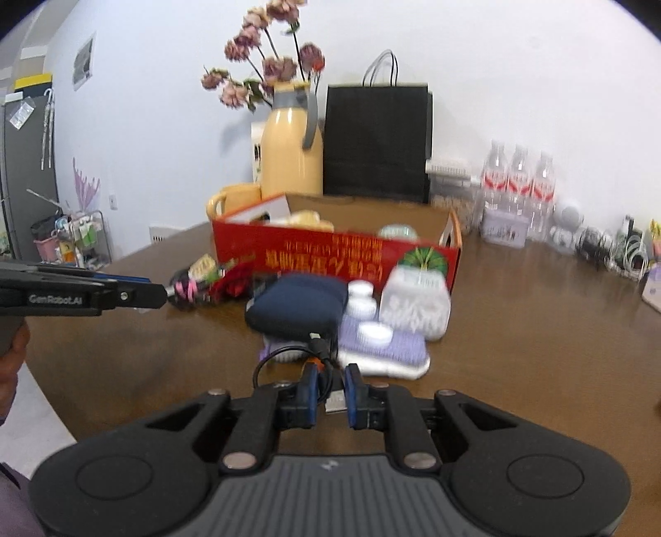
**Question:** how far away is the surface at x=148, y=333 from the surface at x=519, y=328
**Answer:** 40.7 cm

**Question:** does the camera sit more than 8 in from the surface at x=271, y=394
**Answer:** no

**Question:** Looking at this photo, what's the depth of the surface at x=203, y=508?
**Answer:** 4.0 cm

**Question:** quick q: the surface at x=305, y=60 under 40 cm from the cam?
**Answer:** no

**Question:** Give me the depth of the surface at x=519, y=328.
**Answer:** 30.0 cm

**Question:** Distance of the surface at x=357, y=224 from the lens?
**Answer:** 57.1 cm

